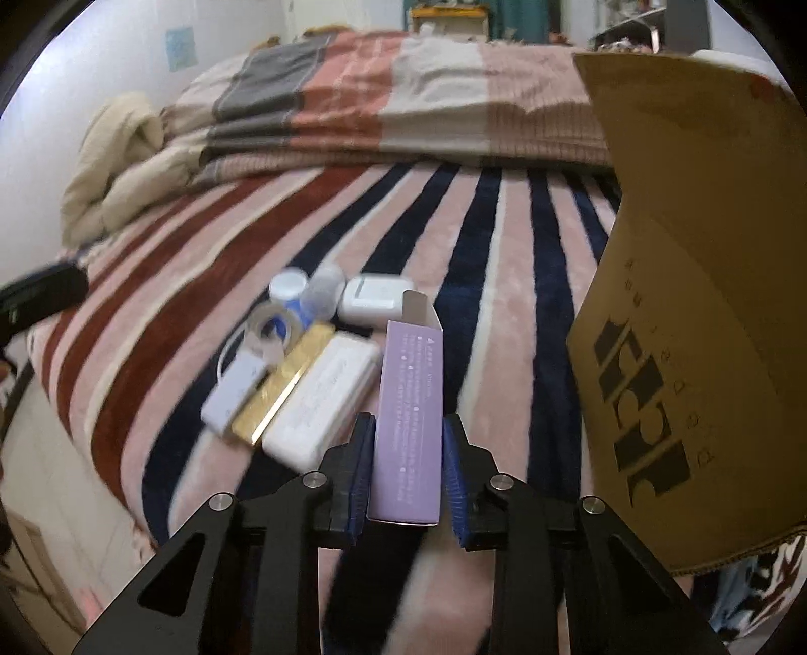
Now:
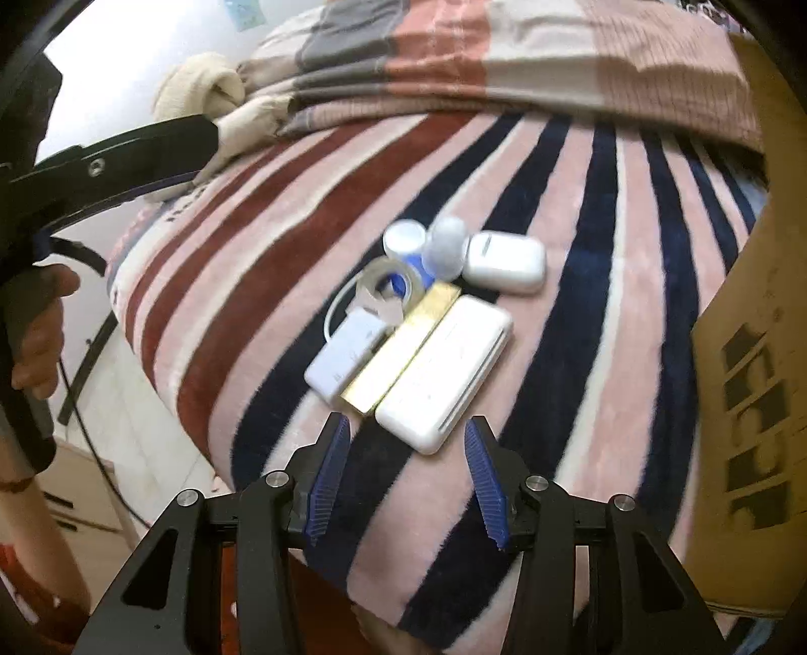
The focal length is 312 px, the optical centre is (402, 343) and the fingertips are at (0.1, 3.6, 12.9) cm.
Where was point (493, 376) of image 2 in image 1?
[366, 401]
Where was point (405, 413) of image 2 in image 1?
[287, 441]
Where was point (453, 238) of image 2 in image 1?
[329, 284]
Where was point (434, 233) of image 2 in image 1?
[313, 280]
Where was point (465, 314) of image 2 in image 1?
[339, 349]
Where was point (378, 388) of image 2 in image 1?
[262, 420]
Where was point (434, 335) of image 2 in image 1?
[311, 370]
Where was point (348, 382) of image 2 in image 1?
[237, 417]
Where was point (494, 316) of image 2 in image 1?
[364, 348]
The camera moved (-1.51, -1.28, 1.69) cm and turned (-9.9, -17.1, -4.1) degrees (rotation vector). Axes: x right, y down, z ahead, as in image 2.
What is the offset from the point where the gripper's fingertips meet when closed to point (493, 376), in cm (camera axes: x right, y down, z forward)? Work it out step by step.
Same point in image 1: (366, 401)
Lens distortion: too large to triangulate
Estimated depth ≈ 15.0 cm
Right of the camera = (x − centre x) × depth / focal length = (493 − 402) × 15.0 / 312 = 4.4 cm
Down from the camera = (y − centre y) × depth / focal length = (376 − 343) × 15.0 / 312 = 1.6 cm
From the fingertips = (right, down, depth) − fingertips = (4.4, 1.6, 15.0) − (0.1, 3.6, 12.9) = (4.3, -2.0, 2.1) cm
Would the fingertips close on that exact spot? no
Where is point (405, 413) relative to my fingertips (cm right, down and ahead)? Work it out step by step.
Same point in image 1: (287, 441)
Lens distortion: too large to triangulate
Estimated depth ≈ 13.7 cm
Right of the camera = (x − centre x) × depth / focal length = (405 − 402) × 13.7 / 312 = 0.1 cm
Down from the camera = (y − centre y) × depth / focal length = (413 − 343) × 13.7 / 312 = 3.1 cm
From the fingertips = (right, down, depth) − fingertips = (0.1, 3.1, 13.7) − (0.1, 3.6, 12.9) = (0.0, -0.5, 0.8) cm
Would the fingertips close on that exact spot? maybe
